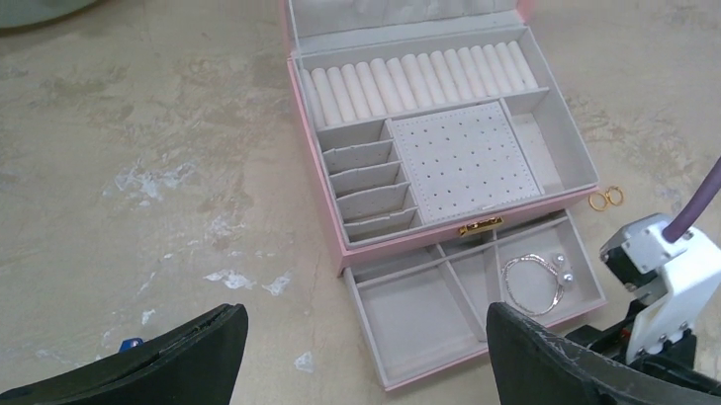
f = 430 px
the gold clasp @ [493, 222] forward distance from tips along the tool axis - 6.2 inches.
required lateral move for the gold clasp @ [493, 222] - Right.
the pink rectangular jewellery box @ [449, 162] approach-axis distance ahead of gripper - 7.9 inches.
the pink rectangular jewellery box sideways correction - Right 2.3 inches.
